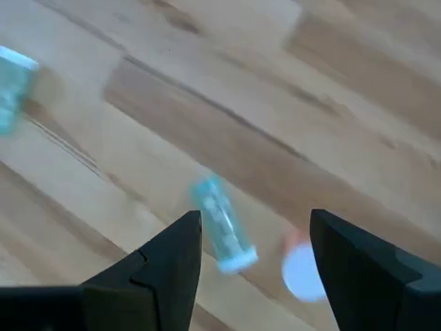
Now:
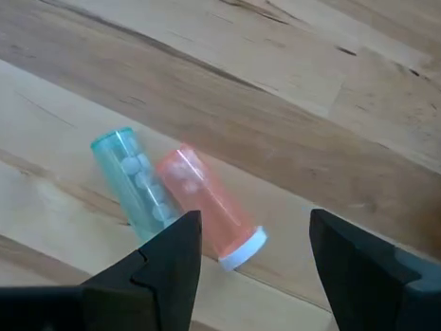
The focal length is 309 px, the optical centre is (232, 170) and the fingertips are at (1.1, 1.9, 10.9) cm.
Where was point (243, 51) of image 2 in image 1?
[304, 133]
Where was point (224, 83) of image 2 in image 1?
[285, 154]
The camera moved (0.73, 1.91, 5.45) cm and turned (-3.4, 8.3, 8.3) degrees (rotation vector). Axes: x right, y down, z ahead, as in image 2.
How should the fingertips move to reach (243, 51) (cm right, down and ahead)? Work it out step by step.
Match in image 1: (304, 133)
Lens distortion: small
Without the rotation = (304, 133) rotated by (3.4, -8.3, -8.3) degrees = (251, 109)
Shift in y = 109 - 51 = 58 px
Pixels from centre = 109 - 170 = -61 px
Depth = (focal length * move down - pixels from centre * move ahead) / shift = (309 * 1.91 - (-61) * 5.45) / 58 = (590.19 - (-332.45)) / 58 = 922.64 / 58 = 15.9 cm
Right of the camera = (x - centre x) * depth / focal length = (243 - 232) * 15.9 / 309 = 0.6 cm
Down from the camera = (y - centre y) * depth / focal length = (51 - 170) * 15.9 / 309 = -6.1 cm
Offset = (right, down, depth) - fingertips = (0.6, -6.1, 15.9) - (1.1, 1.9, 10.9) = (-0.5, -8.0, 5.0) cm
Between the fingers? no
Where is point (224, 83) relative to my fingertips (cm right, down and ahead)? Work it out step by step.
Match in image 1: (285, 154)
Lens distortion: small
Without the rotation = (285, 154) rotated by (3.4, -8.3, -8.3) degrees = (236, 132)
Shift in y = 132 - 83 = 49 px
Pixels from centre = 132 - 170 = -38 px
Depth = (focal length * move down - pixels from centre * move ahead) / shift = (309 * 1.91 - (-38) * 5.45) / 49 = (590.19 - (-207.1)) / 49 = 797.29 / 49 = 16.3 cm
Right of the camera = (x - centre x) * depth / focal length = (224 - 232) * 16.3 / 309 = -0.4 cm
Down from the camera = (y - centre y) * depth / focal length = (83 - 170) * 16.3 / 309 = -4.6 cm
Offset = (right, down, depth) - fingertips = (-0.4, -4.6, 16.3) - (1.1, 1.9, 10.9) = (-1.5, -6.5, 5.4) cm
Between the fingers? no
